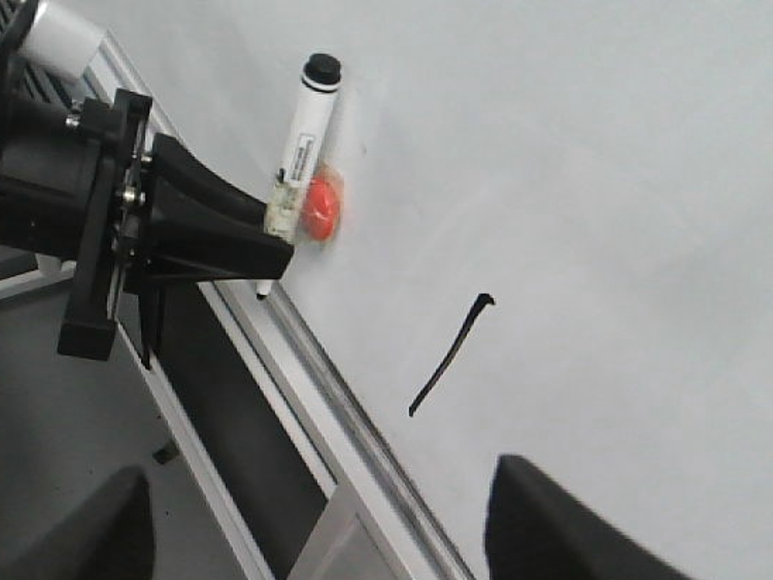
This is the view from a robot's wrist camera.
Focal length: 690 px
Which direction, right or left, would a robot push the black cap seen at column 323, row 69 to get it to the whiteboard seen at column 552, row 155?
Right
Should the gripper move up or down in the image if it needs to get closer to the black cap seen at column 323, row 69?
Up
